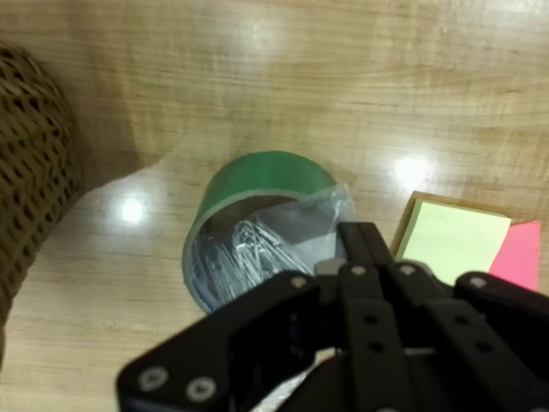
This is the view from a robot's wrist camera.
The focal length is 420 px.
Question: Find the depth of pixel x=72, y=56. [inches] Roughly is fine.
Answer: Seen from the camera, pixel x=72, y=56 lies at a depth of 8 in.

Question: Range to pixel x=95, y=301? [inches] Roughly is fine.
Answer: Pixel x=95, y=301 appears at a camera distance of 10 in.

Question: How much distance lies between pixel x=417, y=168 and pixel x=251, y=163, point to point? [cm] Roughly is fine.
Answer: Straight-line distance, pixel x=417, y=168 to pixel x=251, y=163: 9 cm.

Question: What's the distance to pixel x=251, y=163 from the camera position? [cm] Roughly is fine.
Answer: Pixel x=251, y=163 sits 21 cm from the camera.

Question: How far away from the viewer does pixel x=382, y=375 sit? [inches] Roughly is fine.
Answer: The camera sees pixel x=382, y=375 at a depth of 3 in.

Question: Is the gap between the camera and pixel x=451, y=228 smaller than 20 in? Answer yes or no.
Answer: Yes

